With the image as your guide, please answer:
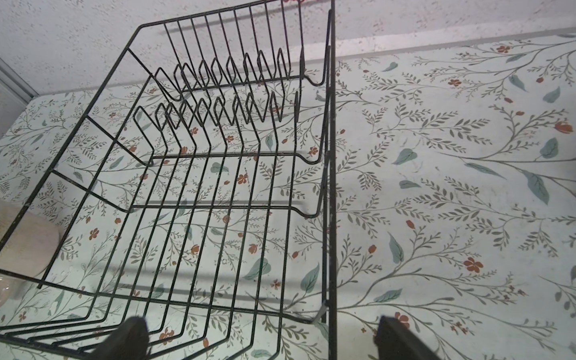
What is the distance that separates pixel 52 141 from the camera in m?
0.514

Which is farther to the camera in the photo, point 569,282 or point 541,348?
point 569,282

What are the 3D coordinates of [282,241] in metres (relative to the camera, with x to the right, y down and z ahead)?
(-0.009, 0.069, 0.324)

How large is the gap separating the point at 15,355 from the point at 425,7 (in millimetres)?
736

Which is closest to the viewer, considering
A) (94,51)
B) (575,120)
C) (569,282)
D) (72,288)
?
(569,282)

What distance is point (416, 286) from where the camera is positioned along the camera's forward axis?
280 mm

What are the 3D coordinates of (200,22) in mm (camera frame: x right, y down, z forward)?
(-165, -275, 487)

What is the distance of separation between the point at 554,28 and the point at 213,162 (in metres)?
0.561

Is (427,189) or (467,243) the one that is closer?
(467,243)

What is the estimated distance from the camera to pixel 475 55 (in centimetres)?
43.0

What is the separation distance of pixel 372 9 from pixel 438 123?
0.716 feet

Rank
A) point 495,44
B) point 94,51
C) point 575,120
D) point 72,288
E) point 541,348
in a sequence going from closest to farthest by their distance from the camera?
point 541,348 → point 72,288 → point 575,120 → point 495,44 → point 94,51

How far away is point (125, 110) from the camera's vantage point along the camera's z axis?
20.56 inches

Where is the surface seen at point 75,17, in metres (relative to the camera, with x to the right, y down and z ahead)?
(-0.421, -0.301, 0.492)

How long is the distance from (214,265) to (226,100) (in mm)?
280

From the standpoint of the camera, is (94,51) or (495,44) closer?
(495,44)

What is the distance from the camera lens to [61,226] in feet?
1.291

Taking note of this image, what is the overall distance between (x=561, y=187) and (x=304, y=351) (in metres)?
0.310

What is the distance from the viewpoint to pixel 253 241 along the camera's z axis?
33.0 cm

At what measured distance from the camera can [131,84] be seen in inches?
22.28

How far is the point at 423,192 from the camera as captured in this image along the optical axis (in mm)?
329

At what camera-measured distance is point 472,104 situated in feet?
1.256

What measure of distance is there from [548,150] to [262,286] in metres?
0.354
